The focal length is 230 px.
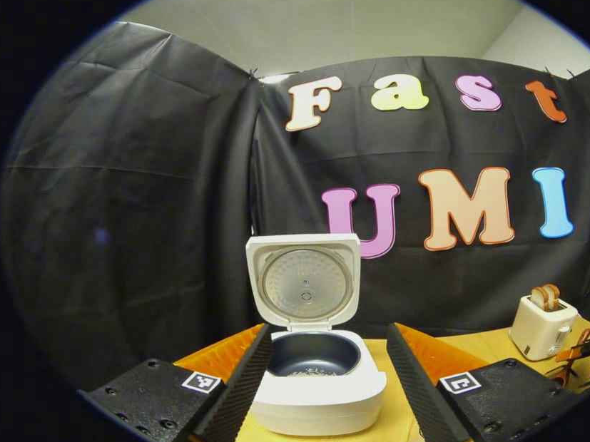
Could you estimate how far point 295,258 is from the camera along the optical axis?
47.2 cm

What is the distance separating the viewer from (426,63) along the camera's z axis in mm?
647

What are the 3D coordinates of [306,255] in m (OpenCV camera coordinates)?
(0.023, 0.081, 0.468)

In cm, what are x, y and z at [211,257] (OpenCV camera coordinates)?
(-30.2, 14.5, 77.1)

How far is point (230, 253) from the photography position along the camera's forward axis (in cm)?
84.1

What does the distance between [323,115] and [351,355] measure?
1.00 m

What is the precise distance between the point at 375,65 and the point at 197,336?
4.674 ft

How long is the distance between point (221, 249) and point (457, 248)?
0.84m

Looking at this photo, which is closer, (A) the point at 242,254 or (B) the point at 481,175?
(B) the point at 481,175

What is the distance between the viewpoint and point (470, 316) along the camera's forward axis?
58.0 cm

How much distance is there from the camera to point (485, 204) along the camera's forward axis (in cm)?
55.4

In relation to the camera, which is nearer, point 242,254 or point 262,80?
point 242,254

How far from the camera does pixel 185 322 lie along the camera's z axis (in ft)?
1.96

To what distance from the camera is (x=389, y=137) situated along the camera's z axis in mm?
746

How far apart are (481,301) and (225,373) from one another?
87.8 cm

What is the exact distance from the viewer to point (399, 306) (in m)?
0.72

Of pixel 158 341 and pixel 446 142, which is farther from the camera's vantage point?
pixel 446 142

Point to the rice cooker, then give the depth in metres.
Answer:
(318, 391), 0.251 metres
